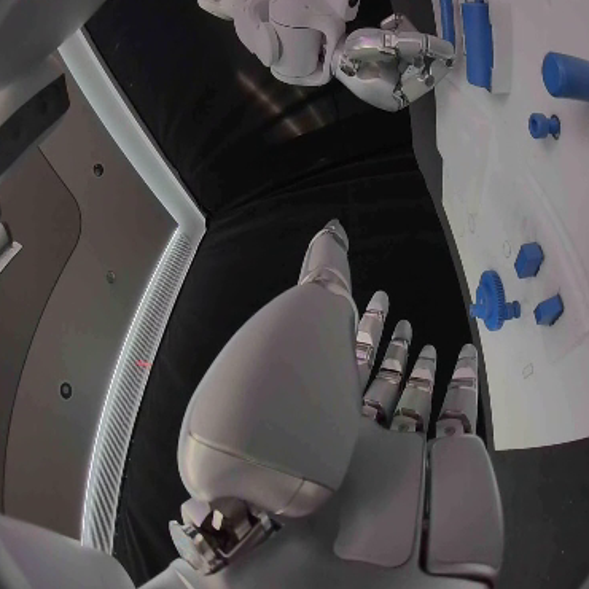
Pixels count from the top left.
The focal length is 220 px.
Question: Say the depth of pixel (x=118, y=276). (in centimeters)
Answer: ~119.5 cm

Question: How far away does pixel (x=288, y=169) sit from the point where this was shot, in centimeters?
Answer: ~129.6 cm

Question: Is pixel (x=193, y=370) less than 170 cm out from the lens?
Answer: yep

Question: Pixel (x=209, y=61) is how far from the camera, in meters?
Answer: ~0.820 m

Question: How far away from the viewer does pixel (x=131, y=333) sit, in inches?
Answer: ~50.7 in

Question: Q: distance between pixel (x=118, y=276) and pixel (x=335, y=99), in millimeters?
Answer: ~1564 mm

